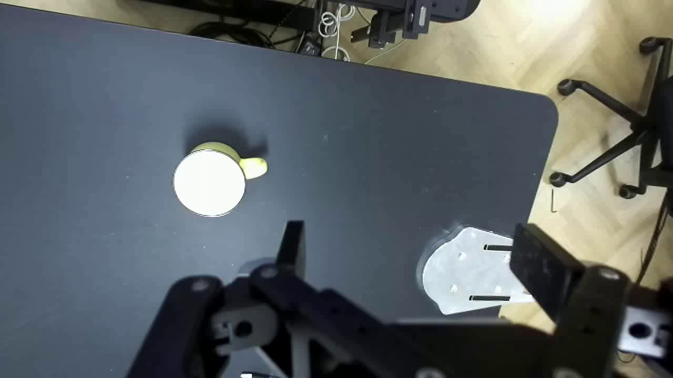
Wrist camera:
distance camera pixel column 455, row 148
(in meters) Tell me briefly. Answer: The depth is 0.688 m.
distance camera pixel column 352, row 22
(in meters) Tell me briefly. Answer: The depth is 1.245 m.
distance camera pixel column 94, row 287
(in meters) Tell me briefly. Answer: The depth is 0.616 m.
distance camera pixel column 344, row 213
(in meters) Tell me briefly. Answer: The depth is 0.679 m.
distance camera pixel column 590, row 172
(in meters) Tell me briefly. Answer: The depth is 1.534 m.
distance camera pixel column 655, row 156
(in meters) Tell me briefly. Answer: The depth is 1.543 m.
the depth at pixel column 295, row 70? (in meters) Tell me briefly. Answer: The camera is 0.581 m from pixel column 295, row 70.
